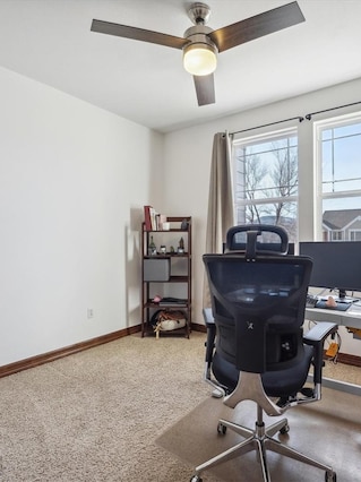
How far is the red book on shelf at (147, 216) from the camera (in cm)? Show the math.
Edge pixels: (148, 205), (148, 230)
Real size: about 32.7 cm
Size in the image = 230 - 205 = 25 px
Focal length: about 310 px
Distance = focal length * real size / size in the image = 310 * 32.7 / 25 = 405.5 cm
